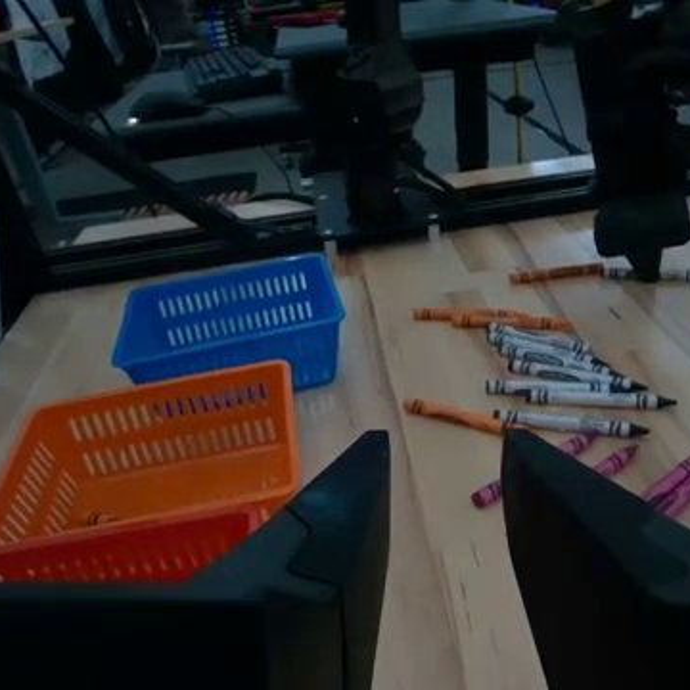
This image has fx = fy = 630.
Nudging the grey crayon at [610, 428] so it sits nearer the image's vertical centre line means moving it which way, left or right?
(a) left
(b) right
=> (a)
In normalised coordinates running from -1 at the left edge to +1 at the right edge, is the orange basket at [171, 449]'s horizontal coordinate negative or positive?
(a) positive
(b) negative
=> (b)
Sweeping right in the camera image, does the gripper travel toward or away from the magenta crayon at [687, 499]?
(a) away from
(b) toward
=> (b)
